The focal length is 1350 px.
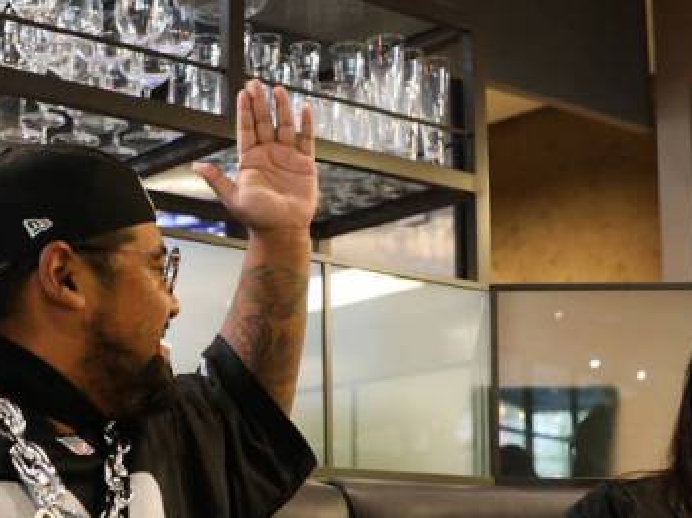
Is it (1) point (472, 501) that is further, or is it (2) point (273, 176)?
(1) point (472, 501)

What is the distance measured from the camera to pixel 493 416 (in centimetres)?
375

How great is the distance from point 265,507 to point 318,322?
5.31 ft

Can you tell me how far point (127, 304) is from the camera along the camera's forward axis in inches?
63.5

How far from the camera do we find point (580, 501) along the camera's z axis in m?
2.42

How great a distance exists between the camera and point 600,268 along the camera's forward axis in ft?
24.6

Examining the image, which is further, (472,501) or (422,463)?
(422,463)

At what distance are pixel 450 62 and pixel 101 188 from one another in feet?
8.85

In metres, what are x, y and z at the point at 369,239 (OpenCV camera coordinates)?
(0.07, -0.06, 4.49)

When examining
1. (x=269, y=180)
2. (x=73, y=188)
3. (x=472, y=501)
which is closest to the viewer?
(x=73, y=188)

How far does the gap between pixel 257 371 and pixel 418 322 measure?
1830 millimetres

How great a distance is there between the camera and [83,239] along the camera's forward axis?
1606 millimetres

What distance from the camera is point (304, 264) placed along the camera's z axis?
1.88 meters

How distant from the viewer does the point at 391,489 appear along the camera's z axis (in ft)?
8.34

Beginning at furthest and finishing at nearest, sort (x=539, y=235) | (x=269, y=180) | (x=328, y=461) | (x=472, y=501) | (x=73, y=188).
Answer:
(x=539, y=235) > (x=328, y=461) > (x=472, y=501) > (x=269, y=180) > (x=73, y=188)

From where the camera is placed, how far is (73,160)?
1.63m

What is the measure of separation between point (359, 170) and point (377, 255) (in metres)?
0.75

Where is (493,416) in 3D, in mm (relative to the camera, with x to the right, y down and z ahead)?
(400, 434, 3754)

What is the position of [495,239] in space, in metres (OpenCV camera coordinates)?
(0.85, -0.10, 8.06)

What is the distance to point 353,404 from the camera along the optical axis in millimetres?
3459

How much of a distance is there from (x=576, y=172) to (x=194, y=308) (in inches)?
190

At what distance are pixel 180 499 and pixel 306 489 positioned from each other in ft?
2.81

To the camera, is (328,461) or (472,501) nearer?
(472,501)
